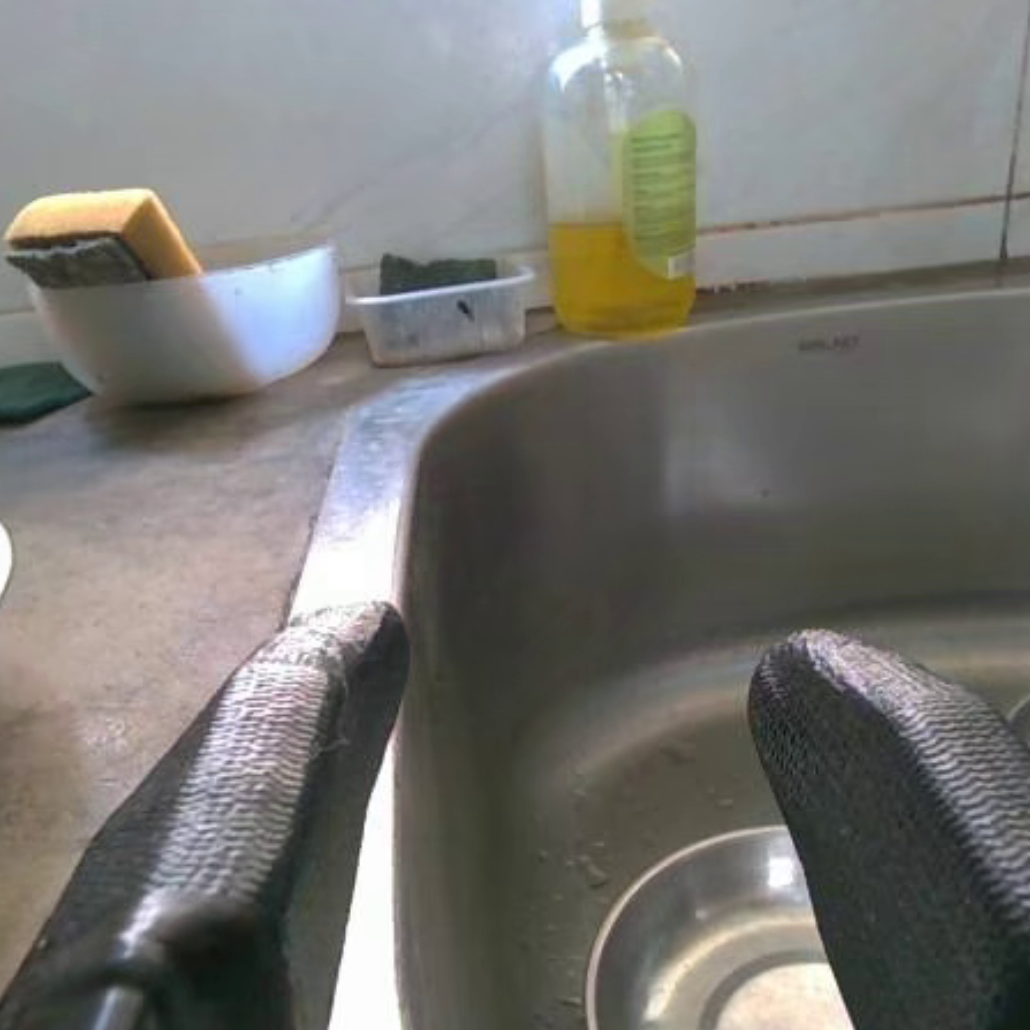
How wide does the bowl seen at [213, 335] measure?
Around 5.3 centimetres.

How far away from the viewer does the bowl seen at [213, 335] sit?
Around 38.5 centimetres.

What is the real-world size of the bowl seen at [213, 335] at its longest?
Around 11.8 centimetres.

